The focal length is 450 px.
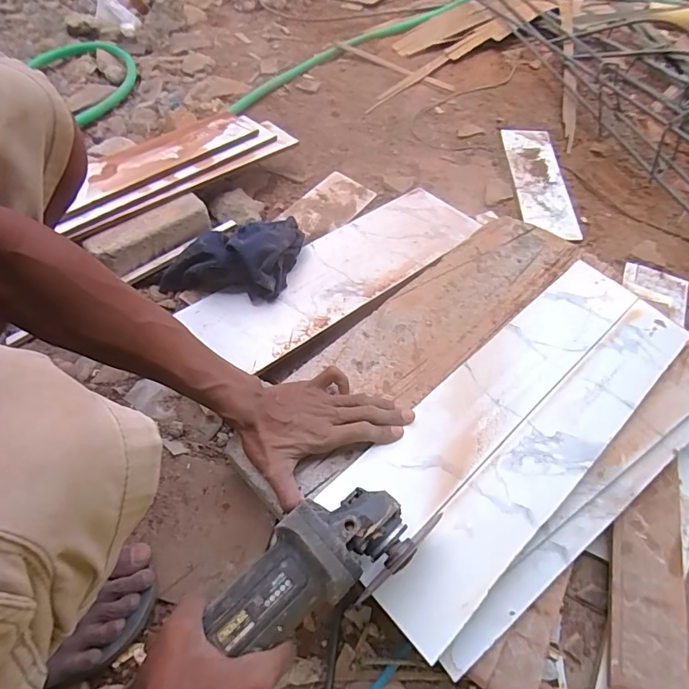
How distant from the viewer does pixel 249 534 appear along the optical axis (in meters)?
0.523

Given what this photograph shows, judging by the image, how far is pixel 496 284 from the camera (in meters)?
0.608

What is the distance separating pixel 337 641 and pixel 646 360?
18.58 inches

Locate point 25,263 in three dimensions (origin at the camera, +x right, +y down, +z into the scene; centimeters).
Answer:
(-21.7, -5.5, 30.8)

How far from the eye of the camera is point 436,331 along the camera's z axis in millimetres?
569

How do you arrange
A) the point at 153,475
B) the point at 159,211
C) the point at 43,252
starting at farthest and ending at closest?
the point at 159,211 → the point at 43,252 → the point at 153,475

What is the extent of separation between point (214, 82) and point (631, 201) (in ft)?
2.866

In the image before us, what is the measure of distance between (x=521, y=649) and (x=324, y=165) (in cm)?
79.4

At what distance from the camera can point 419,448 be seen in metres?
0.476

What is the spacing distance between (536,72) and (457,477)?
0.980 metres

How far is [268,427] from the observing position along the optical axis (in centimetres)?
45.5

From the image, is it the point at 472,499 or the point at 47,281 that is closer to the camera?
the point at 47,281

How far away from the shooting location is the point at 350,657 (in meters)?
0.466

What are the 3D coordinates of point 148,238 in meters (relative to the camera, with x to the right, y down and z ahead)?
(-0.285, -0.155, 0.661)

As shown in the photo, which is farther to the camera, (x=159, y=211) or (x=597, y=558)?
(x=159, y=211)

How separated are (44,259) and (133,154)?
18.77 inches

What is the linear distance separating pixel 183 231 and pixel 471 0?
2.915 ft

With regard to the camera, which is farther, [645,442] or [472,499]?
[645,442]

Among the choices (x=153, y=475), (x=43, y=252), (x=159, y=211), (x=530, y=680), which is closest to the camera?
(x=153, y=475)

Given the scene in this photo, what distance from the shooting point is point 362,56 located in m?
1.044

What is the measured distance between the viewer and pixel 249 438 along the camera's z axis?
1.481 feet

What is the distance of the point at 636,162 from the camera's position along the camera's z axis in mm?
881

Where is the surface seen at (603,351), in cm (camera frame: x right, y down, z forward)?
(31.1, 0.9, 54.6)
